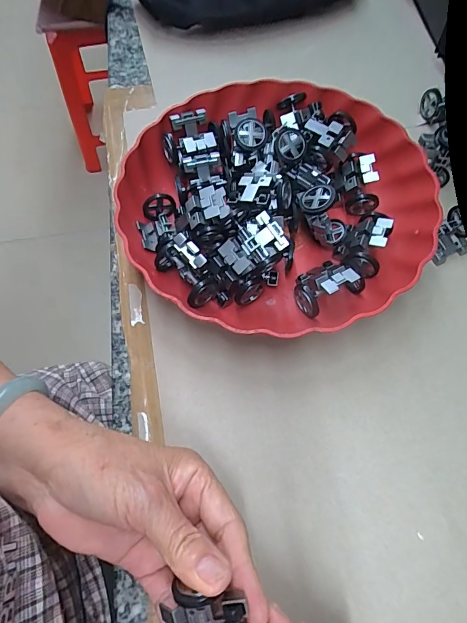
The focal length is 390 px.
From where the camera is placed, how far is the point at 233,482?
26.3 centimetres

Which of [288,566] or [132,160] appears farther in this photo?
[132,160]

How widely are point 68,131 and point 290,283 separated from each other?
1.204 m

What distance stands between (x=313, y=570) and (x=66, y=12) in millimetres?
1150

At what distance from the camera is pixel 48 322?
136.5cm

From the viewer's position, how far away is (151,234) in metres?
0.325

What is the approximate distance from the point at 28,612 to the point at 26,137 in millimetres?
1491

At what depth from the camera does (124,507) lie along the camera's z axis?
0.196m

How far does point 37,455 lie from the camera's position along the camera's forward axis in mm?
210

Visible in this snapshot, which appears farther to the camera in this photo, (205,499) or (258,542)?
(258,542)

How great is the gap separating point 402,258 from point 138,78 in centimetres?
35.5

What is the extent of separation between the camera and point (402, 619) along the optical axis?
0.749 ft

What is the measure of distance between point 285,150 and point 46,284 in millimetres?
1181

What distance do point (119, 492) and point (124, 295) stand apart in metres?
0.169

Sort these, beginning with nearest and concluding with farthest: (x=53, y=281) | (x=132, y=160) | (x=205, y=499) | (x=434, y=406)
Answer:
(x=205, y=499) → (x=434, y=406) → (x=132, y=160) → (x=53, y=281)

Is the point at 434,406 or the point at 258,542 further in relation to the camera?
the point at 434,406

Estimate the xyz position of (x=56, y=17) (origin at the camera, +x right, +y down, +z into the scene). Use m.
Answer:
(-0.416, -0.692, 0.913)

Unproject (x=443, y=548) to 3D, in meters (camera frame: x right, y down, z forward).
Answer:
(0.131, 0.148, 0.243)

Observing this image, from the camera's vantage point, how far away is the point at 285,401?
0.283 meters

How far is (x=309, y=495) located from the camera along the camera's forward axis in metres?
0.257

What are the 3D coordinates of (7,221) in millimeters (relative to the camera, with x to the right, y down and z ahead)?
(-932, -370, 1600)

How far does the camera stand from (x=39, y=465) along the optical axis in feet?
0.694

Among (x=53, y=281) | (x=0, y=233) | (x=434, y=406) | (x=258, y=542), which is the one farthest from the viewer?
(x=0, y=233)
